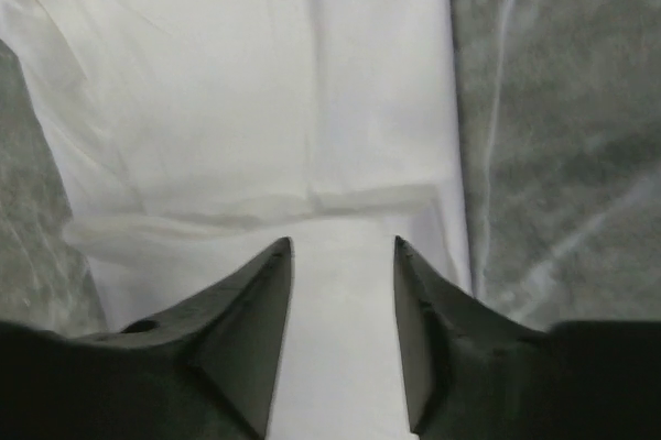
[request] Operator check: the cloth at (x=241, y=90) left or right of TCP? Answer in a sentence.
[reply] For alignment with the cloth at (x=241, y=90), the direction of travel is left.
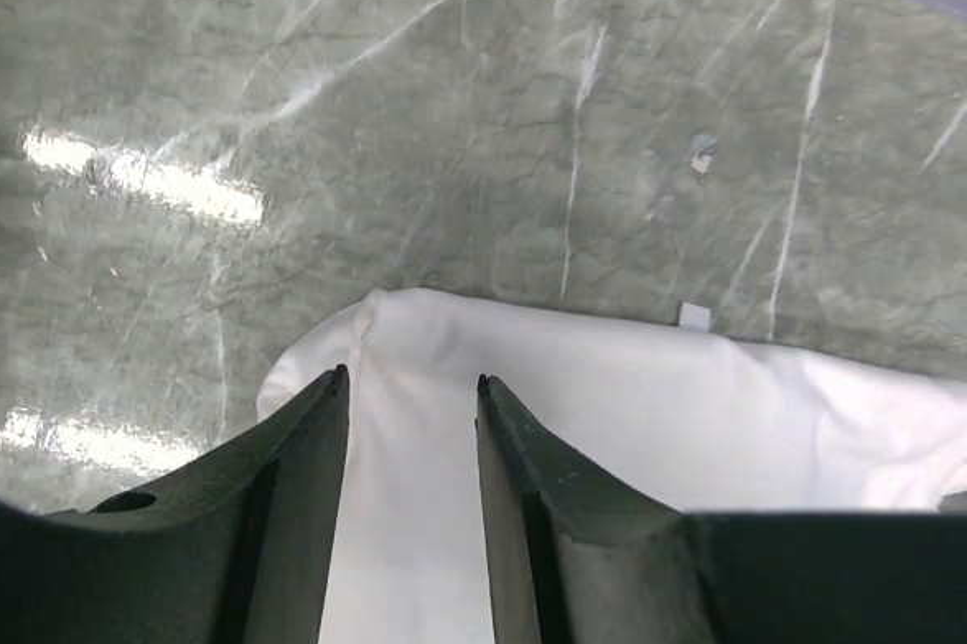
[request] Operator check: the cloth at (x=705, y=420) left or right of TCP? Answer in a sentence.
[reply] For alignment with the cloth at (x=705, y=420), the direction of travel is right.
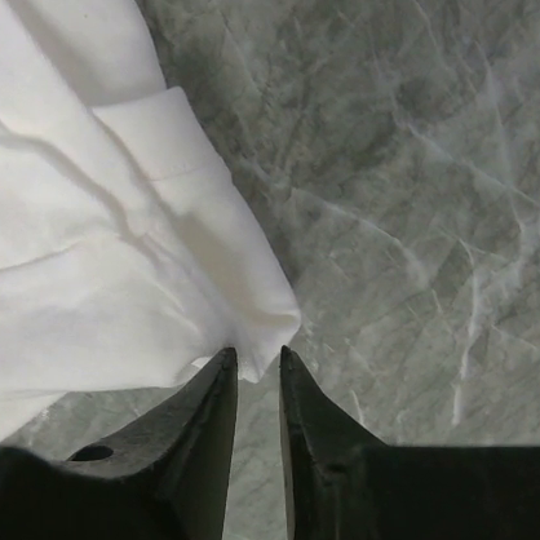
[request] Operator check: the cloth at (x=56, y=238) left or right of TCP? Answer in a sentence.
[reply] For alignment with the cloth at (x=56, y=238), the direction of travel is left.
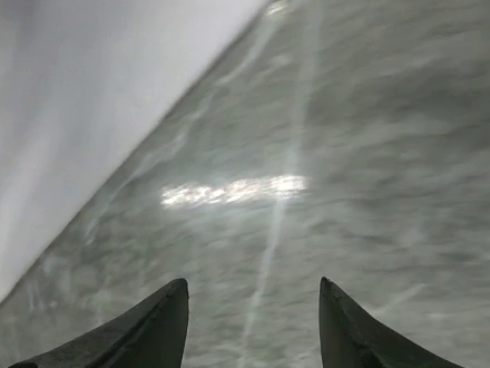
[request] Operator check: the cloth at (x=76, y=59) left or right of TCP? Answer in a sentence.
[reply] For alignment with the cloth at (x=76, y=59), the direction of travel is left.
